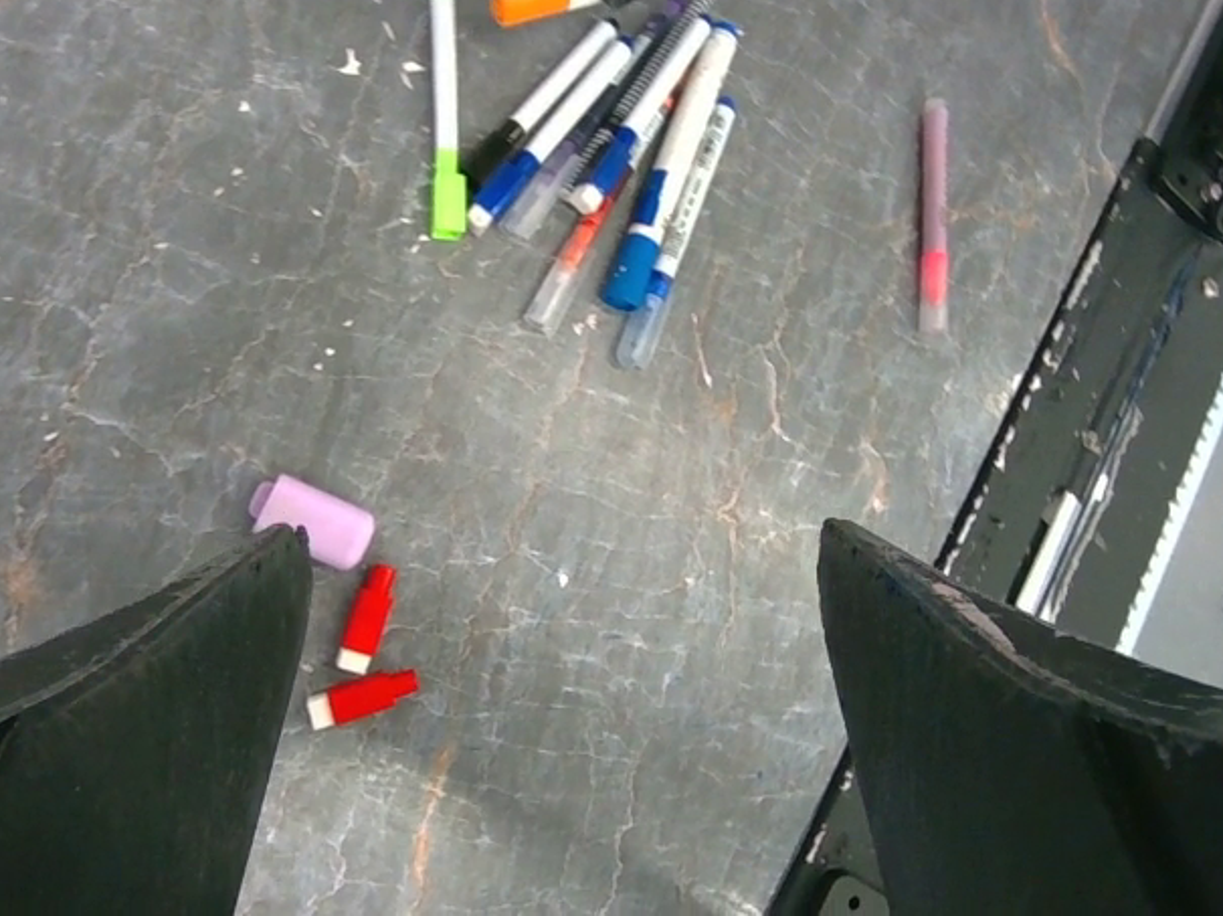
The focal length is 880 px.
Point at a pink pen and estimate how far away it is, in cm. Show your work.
Position in the image: (934, 118)
Edges: (932, 100), (932, 332)
Span in pixels = 332 - 100 = 232 px
Actual span ≈ 11.9 cm
Depth = focal length * actual span / span in pixels = 880 * 11.9 / 232 = 45.1 cm
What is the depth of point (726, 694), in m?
0.386
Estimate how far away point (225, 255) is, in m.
0.333
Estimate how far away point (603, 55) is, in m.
0.373
